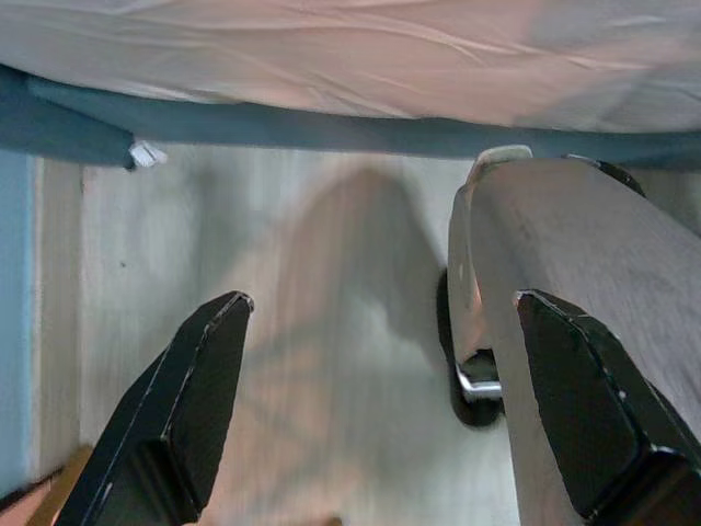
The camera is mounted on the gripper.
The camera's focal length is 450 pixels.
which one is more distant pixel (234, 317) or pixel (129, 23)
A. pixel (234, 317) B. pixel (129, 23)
B.
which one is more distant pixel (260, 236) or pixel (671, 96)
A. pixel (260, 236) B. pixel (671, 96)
A.
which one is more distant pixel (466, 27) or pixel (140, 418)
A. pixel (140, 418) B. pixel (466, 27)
B.
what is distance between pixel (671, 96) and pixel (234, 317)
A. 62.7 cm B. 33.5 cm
B.
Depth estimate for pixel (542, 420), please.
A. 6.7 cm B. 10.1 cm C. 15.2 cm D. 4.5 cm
B.
